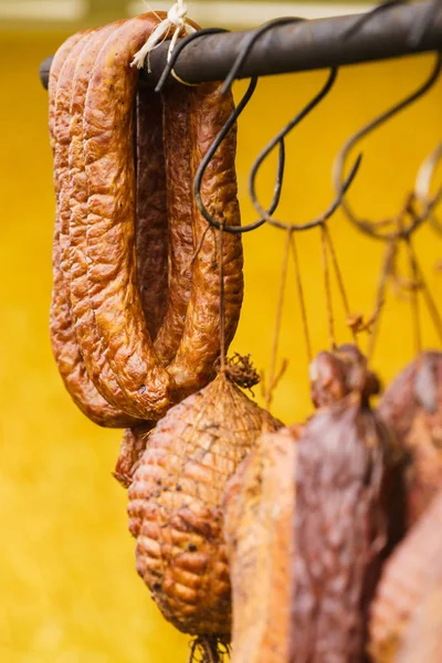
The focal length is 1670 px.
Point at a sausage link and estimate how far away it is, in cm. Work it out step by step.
Location: (119, 227)
Edges: (109, 38), (133, 412)
Size in pixels = √((133 - 109)² + (412 - 38)²) = 375 px
True size ≈ 29.1 cm
Distance = focal length × true size / size in pixels = 1670 × 29.1 / 375 = 129.6 cm
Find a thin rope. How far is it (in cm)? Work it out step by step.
Location: (279, 324)
Edges: (267, 410), (290, 229)
Size in pixels = √((290 - 267)² + (410 - 229)²) = 182 px
True size ≈ 11.9 cm
Distance = focal length × true size / size in pixels = 1670 × 11.9 / 182 = 109.2 cm
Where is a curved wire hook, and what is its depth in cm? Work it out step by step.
Location: (229, 126)
Edges: (227, 230), (258, 29)
Size in pixels = √((258 - 227)² + (230 - 29)²) = 203 px
True size ≈ 13.6 cm
Distance = focal length × true size / size in pixels = 1670 × 13.6 / 203 = 111.9 cm
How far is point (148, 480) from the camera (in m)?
1.130
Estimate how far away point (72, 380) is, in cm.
139.6
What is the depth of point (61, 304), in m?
1.398
